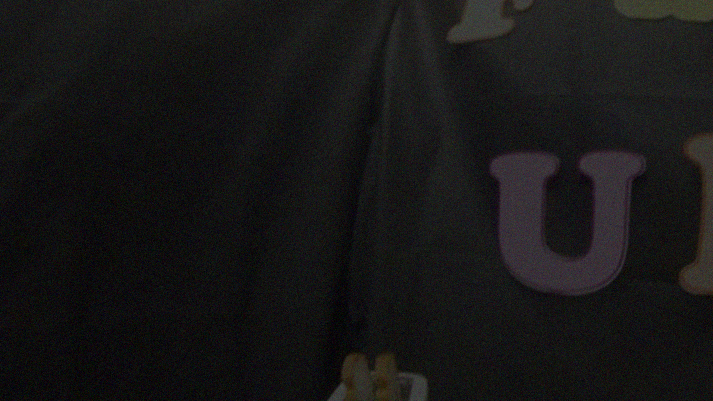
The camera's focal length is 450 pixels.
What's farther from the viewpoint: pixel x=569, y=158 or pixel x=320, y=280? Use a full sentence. Ranking pixel x=569, y=158 and pixel x=320, y=280 by depth, the farther comes out as pixel x=320, y=280.
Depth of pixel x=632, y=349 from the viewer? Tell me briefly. The depth of pixel x=632, y=349 is 0.59 m.
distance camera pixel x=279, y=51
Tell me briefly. The depth of pixel x=279, y=51 is 0.95 m.
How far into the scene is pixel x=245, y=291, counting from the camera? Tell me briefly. The depth of pixel x=245, y=291 is 0.87 m.
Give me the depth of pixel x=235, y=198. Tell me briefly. The range from the camera to pixel x=235, y=198 is 0.88 m.
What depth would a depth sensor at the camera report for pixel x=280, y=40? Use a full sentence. The estimated depth of pixel x=280, y=40 from the camera is 0.96 m.
